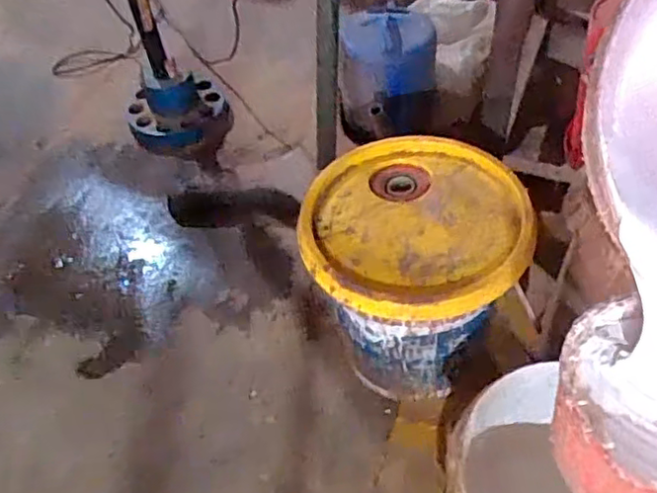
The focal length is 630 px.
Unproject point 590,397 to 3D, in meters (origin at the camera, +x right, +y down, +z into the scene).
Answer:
(0.192, 0.111, 0.442)

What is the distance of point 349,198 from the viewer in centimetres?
83.7

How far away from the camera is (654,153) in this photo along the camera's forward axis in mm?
442

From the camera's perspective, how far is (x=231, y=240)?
1.20m

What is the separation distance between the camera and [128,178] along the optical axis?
4.387 feet

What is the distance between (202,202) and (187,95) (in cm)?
26.6

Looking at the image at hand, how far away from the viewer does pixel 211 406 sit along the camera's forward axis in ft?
3.24

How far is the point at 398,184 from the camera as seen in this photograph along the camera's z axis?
0.86 metres

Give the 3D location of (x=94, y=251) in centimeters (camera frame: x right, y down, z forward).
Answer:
(-41.9, 0.9, 121.4)

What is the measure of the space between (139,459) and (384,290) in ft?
1.55

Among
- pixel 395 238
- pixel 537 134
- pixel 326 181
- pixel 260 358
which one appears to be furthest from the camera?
pixel 537 134

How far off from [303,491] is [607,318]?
59.1 centimetres

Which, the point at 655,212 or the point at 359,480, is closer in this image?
the point at 655,212

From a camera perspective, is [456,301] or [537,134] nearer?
[456,301]

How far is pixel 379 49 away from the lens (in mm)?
1184

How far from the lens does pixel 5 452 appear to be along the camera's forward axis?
38.83 inches

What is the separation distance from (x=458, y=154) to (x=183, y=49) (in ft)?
2.52

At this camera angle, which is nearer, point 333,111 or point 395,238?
point 395,238

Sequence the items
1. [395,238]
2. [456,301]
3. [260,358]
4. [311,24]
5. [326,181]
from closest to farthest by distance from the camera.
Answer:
[456,301] → [395,238] → [326,181] → [260,358] → [311,24]

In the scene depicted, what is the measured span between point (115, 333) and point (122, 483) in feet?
0.89

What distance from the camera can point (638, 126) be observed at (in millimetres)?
451

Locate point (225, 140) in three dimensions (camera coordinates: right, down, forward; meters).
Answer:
(-0.211, -0.222, 1.373)

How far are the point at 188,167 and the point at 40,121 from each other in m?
0.35
